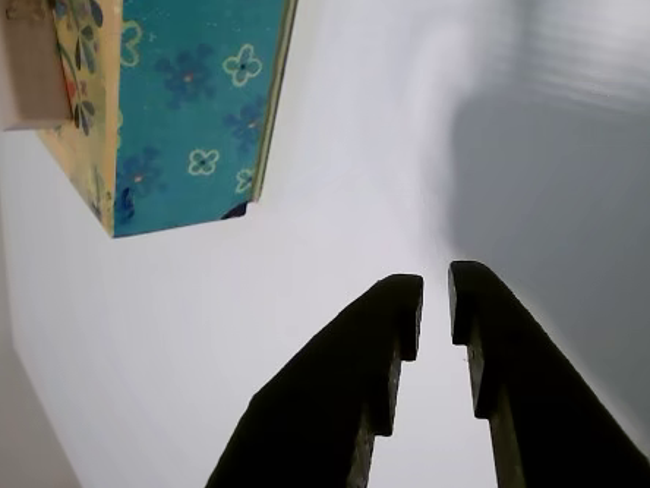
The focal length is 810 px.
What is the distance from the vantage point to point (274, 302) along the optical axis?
243 mm

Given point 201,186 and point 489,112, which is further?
point 201,186

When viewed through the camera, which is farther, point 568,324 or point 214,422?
point 214,422

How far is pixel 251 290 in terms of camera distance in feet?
0.829

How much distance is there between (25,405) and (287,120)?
0.560 meters

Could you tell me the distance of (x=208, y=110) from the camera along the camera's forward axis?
0.674 ft

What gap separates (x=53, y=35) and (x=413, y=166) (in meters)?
0.108

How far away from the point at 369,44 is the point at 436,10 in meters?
0.025

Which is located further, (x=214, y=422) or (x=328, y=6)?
(x=214, y=422)

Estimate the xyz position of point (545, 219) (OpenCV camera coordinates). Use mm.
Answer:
(43, -5, 155)

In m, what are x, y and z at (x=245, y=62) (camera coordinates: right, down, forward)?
(-0.022, -0.047, 0.204)

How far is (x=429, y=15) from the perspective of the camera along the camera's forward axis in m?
0.169

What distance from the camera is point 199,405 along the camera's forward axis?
0.965 feet

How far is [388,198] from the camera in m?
0.192

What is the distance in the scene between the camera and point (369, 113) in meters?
0.192

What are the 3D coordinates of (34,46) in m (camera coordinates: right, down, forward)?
(-0.084, -0.054, 0.203)

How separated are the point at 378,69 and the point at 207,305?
124 mm

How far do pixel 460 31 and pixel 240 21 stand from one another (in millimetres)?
60

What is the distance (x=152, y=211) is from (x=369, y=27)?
0.251 feet

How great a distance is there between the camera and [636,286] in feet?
0.459

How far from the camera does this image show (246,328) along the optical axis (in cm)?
25.8
